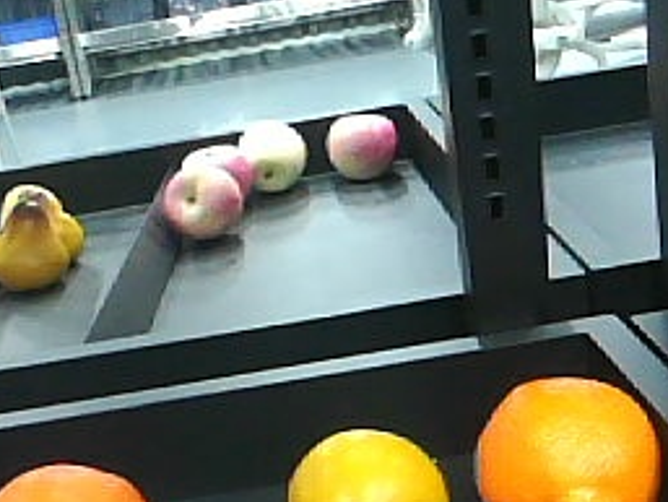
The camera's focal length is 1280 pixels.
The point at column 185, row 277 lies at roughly 1.165 meters from the camera.
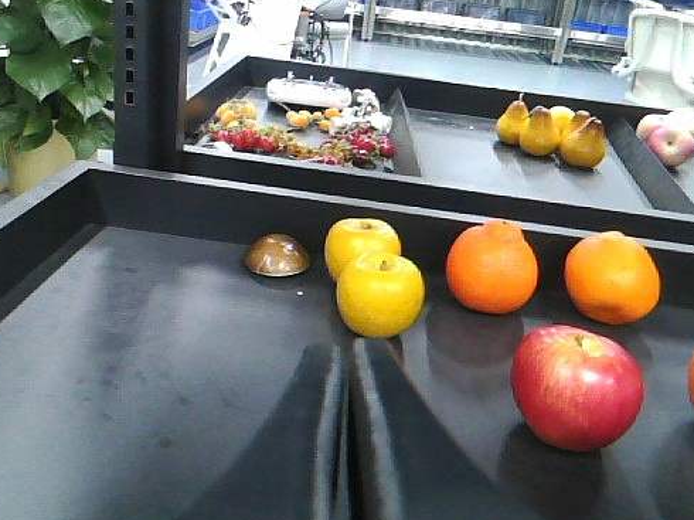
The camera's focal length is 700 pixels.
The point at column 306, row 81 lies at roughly 1.592 meters from the camera.
